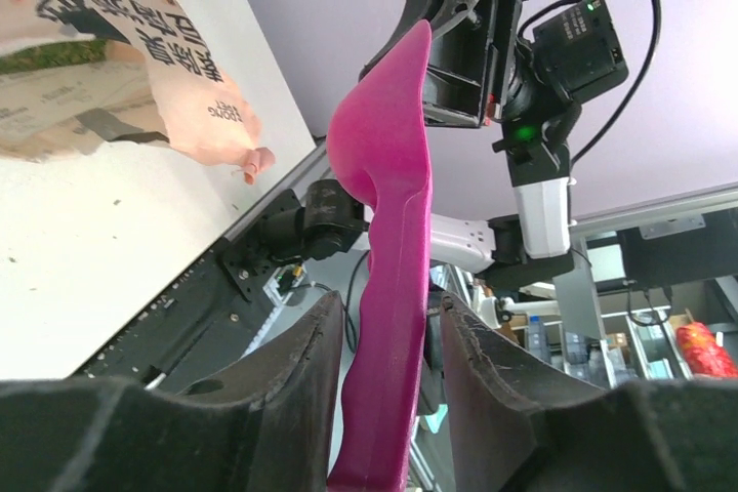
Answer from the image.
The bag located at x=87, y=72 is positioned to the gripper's left.
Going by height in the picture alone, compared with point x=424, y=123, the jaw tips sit lower.
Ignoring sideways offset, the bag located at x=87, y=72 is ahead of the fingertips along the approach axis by 237mm.
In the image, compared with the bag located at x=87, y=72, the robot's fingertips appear lower.
